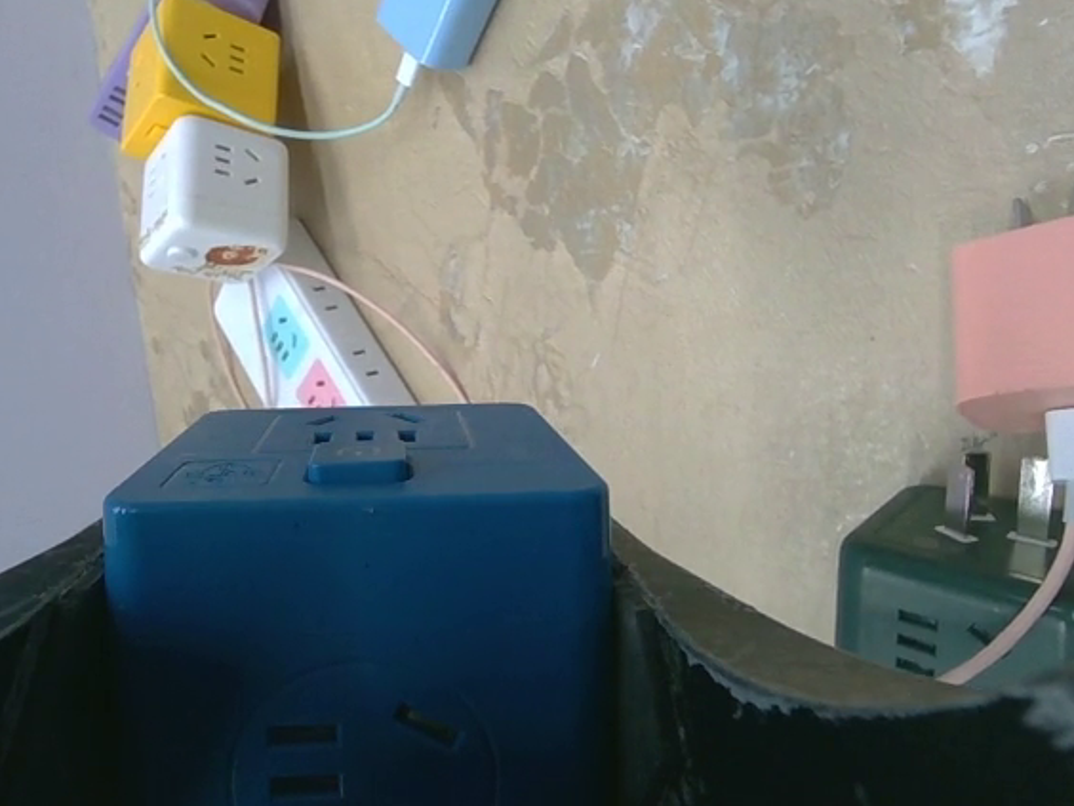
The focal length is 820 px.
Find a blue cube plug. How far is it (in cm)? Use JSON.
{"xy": [358, 549], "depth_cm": 8.9}
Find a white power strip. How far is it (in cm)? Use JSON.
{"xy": [332, 368], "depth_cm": 40.3}
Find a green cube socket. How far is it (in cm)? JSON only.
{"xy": [937, 591], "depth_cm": 18.8}
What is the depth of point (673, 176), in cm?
28.1
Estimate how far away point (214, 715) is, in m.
0.090
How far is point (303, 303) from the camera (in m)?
0.412
